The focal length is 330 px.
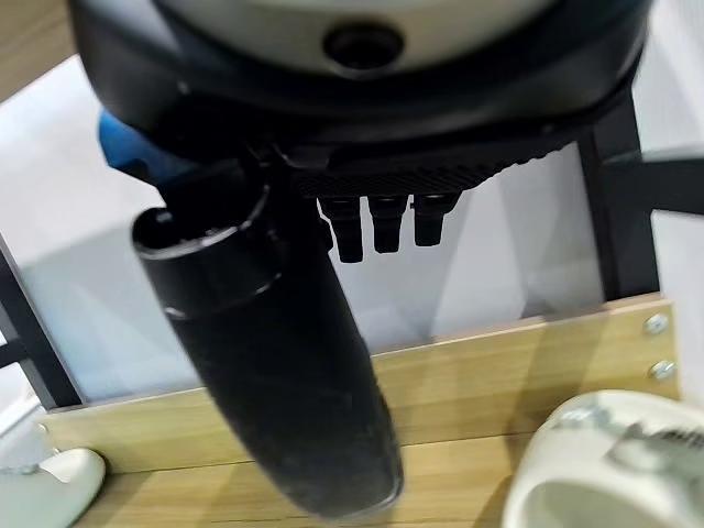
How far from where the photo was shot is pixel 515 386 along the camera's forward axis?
252mm

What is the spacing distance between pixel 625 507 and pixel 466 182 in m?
0.162

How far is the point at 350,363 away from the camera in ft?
0.262

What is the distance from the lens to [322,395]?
0.248 ft

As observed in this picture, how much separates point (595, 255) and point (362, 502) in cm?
23.8

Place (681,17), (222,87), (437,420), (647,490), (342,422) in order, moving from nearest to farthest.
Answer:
(222,87) < (342,422) < (647,490) < (681,17) < (437,420)

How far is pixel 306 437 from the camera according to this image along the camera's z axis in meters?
0.078

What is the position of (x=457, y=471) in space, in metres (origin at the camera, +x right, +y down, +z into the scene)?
(0.079, 0.148, 0.250)

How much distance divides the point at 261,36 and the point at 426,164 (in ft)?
0.112

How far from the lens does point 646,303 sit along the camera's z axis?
0.727 feet

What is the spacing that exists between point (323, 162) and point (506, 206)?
8.63 inches

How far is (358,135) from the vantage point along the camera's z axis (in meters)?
0.054

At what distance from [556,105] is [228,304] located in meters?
0.062

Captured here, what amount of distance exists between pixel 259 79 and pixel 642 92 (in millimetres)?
244

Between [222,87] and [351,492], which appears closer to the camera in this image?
[222,87]

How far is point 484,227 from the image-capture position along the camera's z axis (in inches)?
9.84

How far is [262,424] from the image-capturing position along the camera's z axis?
7.3 cm

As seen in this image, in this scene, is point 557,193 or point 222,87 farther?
point 557,193

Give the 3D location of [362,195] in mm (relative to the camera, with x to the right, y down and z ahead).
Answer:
(3, -18, 78)

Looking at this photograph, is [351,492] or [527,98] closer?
[527,98]

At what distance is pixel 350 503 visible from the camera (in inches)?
3.68

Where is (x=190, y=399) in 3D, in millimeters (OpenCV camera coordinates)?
(-159, 125, 331)

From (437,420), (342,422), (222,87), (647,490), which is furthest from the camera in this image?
(437,420)
